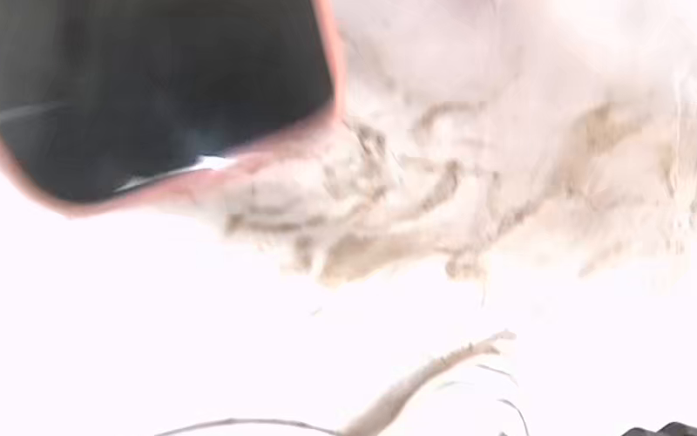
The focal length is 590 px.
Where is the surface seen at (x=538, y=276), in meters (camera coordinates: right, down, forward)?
(0.085, 0.025, 0.250)

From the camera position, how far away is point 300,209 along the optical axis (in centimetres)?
18.3

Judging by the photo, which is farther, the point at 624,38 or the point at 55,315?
the point at 624,38

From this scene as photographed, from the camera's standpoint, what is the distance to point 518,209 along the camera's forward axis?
233 millimetres

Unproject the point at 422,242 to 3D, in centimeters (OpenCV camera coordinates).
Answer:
(2.8, 0.9, 21.1)

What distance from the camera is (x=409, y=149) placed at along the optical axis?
198 millimetres

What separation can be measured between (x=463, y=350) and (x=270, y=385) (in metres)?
0.086

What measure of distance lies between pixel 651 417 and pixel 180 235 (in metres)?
0.328

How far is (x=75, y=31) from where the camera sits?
128 millimetres

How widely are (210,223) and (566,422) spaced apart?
0.226 m

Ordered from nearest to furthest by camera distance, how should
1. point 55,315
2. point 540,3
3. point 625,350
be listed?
1. point 55,315
2. point 540,3
3. point 625,350

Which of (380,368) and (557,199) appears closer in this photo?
(380,368)

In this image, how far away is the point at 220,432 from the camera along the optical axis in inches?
7.36

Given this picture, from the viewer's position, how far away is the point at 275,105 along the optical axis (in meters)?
0.145

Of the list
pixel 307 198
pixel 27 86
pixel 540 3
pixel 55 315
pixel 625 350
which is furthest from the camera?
pixel 625 350

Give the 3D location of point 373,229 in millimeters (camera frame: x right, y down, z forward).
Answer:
(9, 5, 198)

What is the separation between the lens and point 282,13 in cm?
14.2

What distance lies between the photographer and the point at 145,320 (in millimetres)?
167

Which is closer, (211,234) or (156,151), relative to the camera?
(156,151)

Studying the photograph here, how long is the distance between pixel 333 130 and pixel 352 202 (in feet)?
0.074

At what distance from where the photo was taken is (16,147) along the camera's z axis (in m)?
0.129

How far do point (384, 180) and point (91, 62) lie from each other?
3.63 inches

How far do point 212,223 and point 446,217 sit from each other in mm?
85
